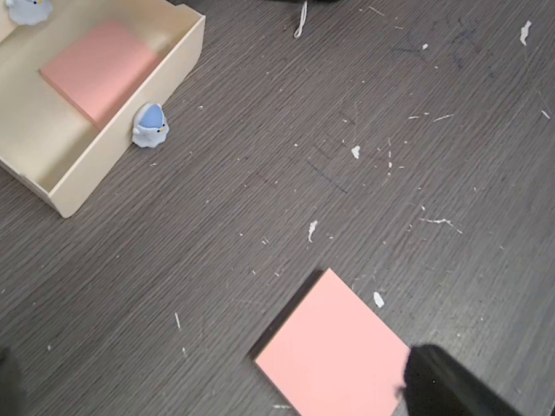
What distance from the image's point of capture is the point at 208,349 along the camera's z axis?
0.27 m

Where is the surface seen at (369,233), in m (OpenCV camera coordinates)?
(0.064, 0.015, 0.326)

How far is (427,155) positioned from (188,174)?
19.5 cm

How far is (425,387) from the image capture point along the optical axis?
106mm

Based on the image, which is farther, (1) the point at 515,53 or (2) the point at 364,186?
(1) the point at 515,53

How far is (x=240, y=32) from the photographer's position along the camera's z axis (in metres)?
0.36

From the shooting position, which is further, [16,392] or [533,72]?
[533,72]

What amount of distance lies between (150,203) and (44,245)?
77 millimetres

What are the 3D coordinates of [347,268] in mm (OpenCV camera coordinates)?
(46, 37, 314)

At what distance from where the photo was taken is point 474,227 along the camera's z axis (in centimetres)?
34.9

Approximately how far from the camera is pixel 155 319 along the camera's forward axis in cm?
27.1

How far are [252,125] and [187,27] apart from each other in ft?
0.30

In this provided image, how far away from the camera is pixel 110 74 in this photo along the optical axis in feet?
0.98

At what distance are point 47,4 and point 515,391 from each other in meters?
0.38

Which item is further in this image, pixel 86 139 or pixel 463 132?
pixel 463 132

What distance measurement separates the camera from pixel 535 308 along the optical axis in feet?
1.11

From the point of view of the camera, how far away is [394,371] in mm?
290

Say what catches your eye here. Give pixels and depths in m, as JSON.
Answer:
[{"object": "small bluish knob", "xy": [149, 126], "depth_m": 0.278}]
